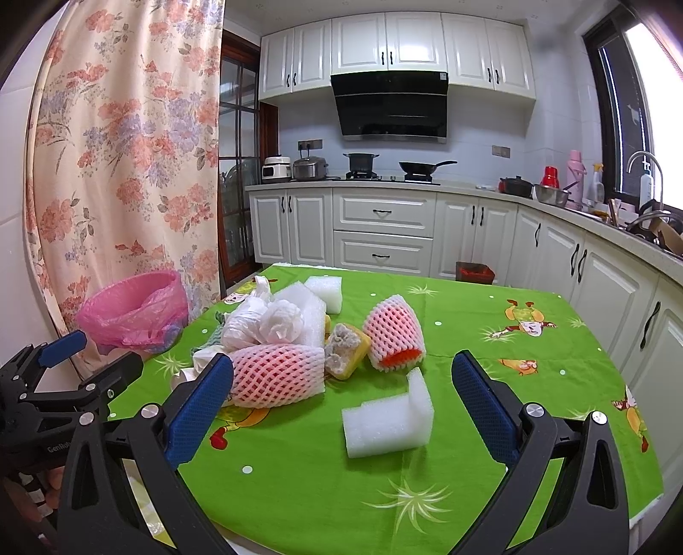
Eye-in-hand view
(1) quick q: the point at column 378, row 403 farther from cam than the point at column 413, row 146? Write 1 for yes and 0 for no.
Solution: 0
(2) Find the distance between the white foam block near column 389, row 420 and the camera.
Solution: roughly 22.5 centimeters
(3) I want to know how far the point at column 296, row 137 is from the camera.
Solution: roughly 228.2 centimeters
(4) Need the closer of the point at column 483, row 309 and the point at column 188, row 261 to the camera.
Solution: the point at column 483, row 309
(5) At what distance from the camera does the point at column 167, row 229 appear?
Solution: roughly 64.4 centimeters
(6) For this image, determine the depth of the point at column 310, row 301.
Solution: roughly 35.7 centimeters
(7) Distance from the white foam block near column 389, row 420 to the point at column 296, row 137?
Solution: roughly 262.5 centimeters
